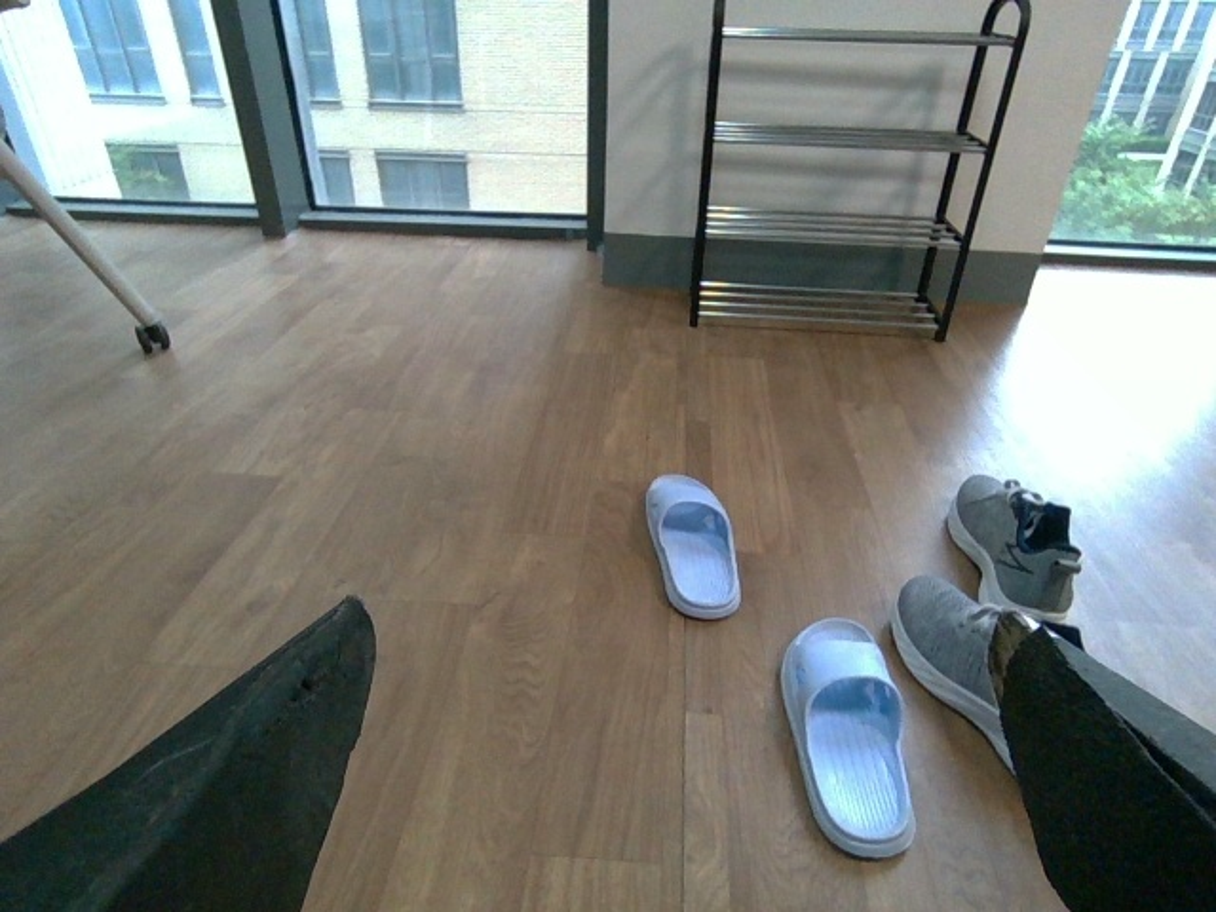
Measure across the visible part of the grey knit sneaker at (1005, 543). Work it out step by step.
Actual size ≈ 15.4 cm
Edges: (949, 527), (1080, 565)
Size in pixels = √((1080 − 949)² + (565 − 527)²) = 136 px
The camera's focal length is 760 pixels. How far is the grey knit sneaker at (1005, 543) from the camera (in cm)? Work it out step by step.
Depth = focal length × actual size ÷ size in pixels = 760 × 15.4 ÷ 136 = 86.1 cm
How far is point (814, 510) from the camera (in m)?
0.984
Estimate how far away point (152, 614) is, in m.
0.818
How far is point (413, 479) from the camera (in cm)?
104.5
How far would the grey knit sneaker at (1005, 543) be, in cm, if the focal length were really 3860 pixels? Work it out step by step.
Depth = focal length × actual size ÷ size in pixels = 3860 × 15.4 ÷ 136 = 437.1 cm
